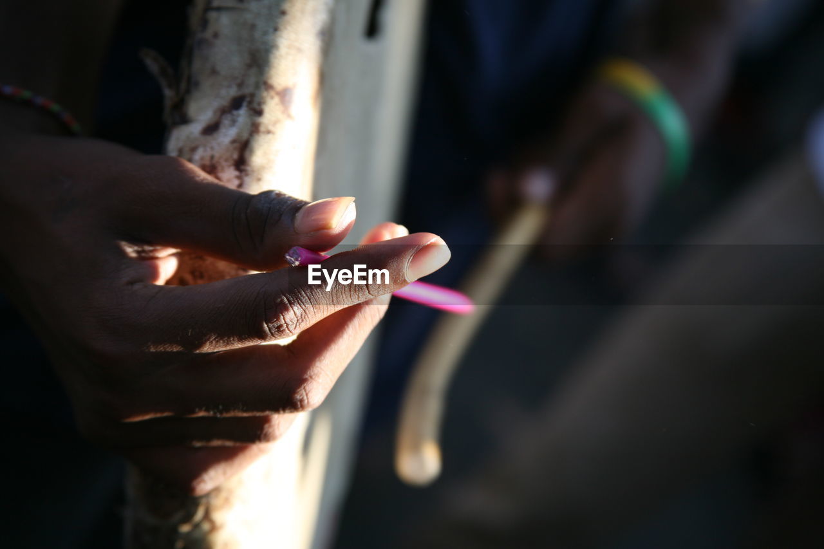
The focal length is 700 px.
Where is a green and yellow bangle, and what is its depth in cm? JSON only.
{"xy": [656, 111], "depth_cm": 38.5}
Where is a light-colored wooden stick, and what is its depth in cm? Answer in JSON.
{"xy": [454, 346], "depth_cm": 37.6}
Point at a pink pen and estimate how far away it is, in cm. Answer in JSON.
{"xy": [408, 292], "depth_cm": 18.4}
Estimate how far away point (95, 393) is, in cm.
17.3
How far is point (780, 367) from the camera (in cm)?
40.8
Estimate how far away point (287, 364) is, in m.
0.170
